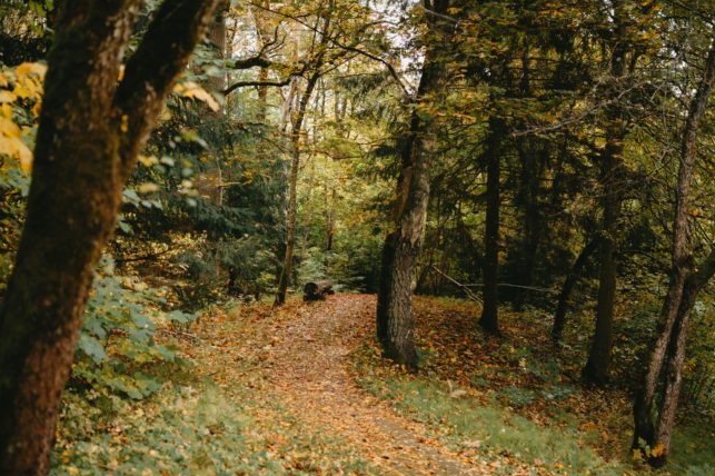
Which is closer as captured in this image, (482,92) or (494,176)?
(482,92)

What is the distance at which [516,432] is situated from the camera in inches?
372

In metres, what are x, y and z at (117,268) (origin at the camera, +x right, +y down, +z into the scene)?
(-3.99, 0.51, 8.36)

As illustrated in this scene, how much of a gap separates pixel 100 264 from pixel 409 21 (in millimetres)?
8823

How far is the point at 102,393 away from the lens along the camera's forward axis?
576 centimetres

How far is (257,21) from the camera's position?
1958 cm

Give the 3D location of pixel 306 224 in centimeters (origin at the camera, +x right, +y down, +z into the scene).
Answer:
(-291, -79, 2894)

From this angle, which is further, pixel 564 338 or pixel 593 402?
pixel 564 338

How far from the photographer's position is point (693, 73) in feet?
28.9

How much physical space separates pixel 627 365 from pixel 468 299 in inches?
280

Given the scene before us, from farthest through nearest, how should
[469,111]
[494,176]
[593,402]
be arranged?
[494,176] > [593,402] > [469,111]

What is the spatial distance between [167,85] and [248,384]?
8.06m

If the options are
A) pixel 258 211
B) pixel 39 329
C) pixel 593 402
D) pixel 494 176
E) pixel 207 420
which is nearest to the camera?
pixel 39 329

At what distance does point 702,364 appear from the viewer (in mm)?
13601

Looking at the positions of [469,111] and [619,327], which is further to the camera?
[619,327]

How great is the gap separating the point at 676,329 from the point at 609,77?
14.2ft

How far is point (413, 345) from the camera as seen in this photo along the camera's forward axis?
486 inches

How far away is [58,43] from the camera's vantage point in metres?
2.22

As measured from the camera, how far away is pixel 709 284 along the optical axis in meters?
9.51

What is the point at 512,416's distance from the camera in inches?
412

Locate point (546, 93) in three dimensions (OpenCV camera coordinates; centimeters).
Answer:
(437, -335, 1215)

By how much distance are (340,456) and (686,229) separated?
6847 mm

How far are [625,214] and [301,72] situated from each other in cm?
852
